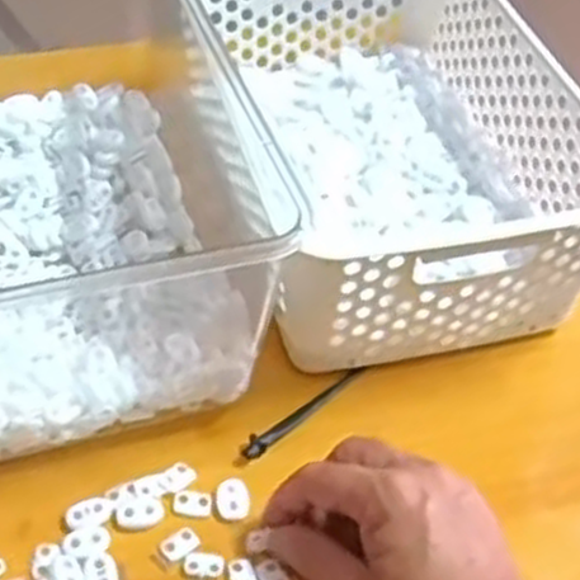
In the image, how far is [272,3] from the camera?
720 millimetres

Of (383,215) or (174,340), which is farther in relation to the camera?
(383,215)

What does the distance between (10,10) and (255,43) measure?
2.610 ft

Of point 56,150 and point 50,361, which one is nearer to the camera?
point 50,361

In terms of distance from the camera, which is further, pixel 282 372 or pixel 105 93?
pixel 105 93

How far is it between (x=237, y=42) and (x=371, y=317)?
0.28 meters

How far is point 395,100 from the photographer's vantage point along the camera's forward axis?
70.0cm

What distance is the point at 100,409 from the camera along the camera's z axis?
0.51 meters

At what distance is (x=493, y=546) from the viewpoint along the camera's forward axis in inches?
17.64

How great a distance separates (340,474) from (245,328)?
0.10m

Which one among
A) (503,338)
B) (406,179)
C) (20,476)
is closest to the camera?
(20,476)

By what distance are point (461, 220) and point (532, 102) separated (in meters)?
0.09

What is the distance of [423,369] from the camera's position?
61.1 centimetres

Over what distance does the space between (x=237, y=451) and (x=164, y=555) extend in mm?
69

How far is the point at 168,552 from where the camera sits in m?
0.49

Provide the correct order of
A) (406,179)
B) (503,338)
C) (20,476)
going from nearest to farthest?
(20,476) → (503,338) → (406,179)

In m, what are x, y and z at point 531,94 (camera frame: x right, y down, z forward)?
(0.149, -0.121, 0.632)

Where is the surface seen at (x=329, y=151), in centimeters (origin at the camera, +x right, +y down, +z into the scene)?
(2.5, -8.9, 66.1)

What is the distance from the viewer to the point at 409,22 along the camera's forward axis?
2.476 feet

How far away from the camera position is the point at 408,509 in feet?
1.44

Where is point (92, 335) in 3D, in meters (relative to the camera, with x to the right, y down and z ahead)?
(-0.111, 0.026, 0.572)

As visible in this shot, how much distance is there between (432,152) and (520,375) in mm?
161

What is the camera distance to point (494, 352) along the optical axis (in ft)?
1.98
